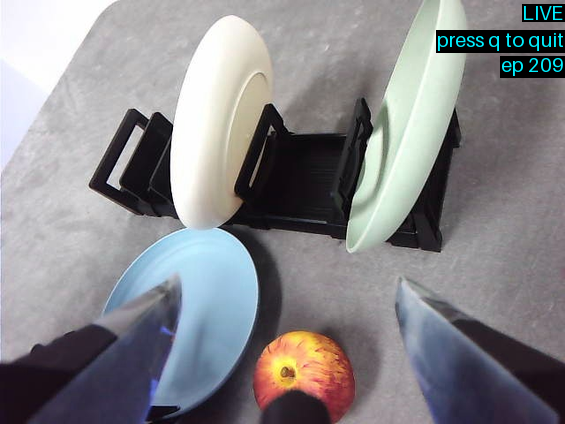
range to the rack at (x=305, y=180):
17.1 inches
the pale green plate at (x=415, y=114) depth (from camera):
8.1 inches
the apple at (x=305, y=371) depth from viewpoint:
11.0 inches
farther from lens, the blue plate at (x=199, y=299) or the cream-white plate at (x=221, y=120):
The blue plate
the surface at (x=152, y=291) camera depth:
4.5 inches
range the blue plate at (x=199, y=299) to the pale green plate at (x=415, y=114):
12.2 inches
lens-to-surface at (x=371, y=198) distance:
14.6 inches
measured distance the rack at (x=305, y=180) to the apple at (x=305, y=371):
8.4 inches
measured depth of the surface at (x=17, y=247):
25.1 inches
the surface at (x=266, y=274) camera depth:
16.1 inches
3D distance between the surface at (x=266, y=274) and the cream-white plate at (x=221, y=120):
6.8 inches
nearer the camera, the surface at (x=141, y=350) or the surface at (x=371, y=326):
The surface at (x=141, y=350)
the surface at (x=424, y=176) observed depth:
8.9 inches
